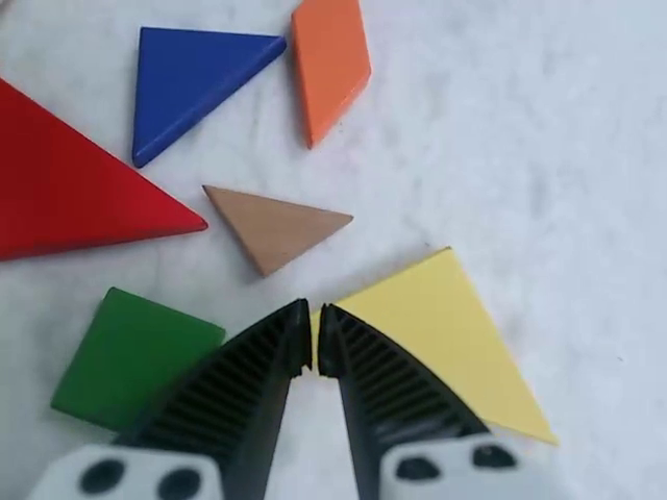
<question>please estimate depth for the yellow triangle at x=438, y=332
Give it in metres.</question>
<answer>0.150 m.</answer>
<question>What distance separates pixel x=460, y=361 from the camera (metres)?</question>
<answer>0.148 m.</answer>
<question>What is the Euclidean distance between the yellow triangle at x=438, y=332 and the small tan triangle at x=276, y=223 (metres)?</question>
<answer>0.062 m.</answer>
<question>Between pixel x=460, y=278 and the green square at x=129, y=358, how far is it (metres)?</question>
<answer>0.102 m.</answer>
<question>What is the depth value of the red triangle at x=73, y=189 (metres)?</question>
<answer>0.140 m.</answer>
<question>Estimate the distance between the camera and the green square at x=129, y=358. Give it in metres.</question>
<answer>0.130 m.</answer>
